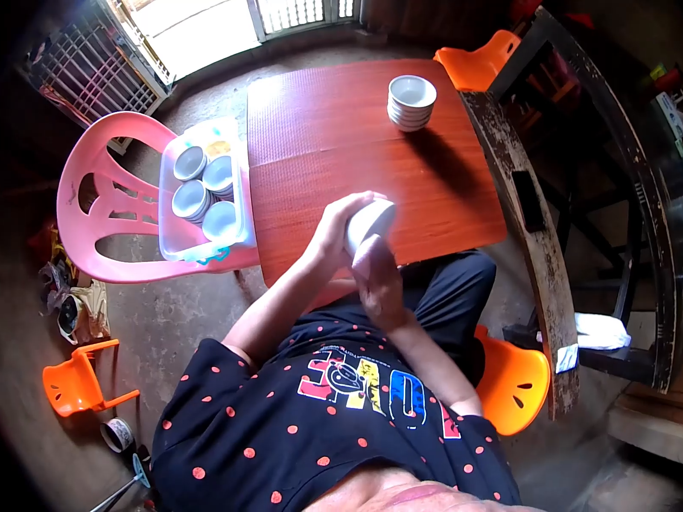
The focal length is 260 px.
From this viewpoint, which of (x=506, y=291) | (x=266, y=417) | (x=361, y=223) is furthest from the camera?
(x=506, y=291)

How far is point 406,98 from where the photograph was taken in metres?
0.468

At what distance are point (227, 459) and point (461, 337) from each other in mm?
489

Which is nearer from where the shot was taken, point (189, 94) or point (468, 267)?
point (468, 267)

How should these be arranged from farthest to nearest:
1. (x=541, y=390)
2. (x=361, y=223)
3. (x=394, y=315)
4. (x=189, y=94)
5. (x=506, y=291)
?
(x=189, y=94)
(x=506, y=291)
(x=541, y=390)
(x=394, y=315)
(x=361, y=223)

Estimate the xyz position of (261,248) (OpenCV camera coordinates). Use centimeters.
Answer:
(-17.6, -1.7, 55.6)

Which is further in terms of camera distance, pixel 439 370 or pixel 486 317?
pixel 486 317

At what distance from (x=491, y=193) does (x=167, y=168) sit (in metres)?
0.826

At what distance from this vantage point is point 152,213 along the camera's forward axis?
0.585 meters

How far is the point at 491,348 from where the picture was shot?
72.9 cm

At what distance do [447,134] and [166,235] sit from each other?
72.6cm

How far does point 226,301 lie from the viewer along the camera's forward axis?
110.8 cm

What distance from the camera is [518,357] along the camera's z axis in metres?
0.652

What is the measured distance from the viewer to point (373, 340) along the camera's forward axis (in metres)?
0.449

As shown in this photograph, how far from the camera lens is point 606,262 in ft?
2.810

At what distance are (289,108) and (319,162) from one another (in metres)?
0.184

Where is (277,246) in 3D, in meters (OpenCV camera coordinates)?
(-0.136, -0.019, 0.549)

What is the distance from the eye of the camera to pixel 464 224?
1.791 feet

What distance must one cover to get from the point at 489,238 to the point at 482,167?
0.609 feet

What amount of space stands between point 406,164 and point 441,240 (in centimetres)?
19.3

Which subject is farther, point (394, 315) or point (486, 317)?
point (486, 317)

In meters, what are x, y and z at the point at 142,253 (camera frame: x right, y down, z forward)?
(-1.098, -0.013, 1.137)

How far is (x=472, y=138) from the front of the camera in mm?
571
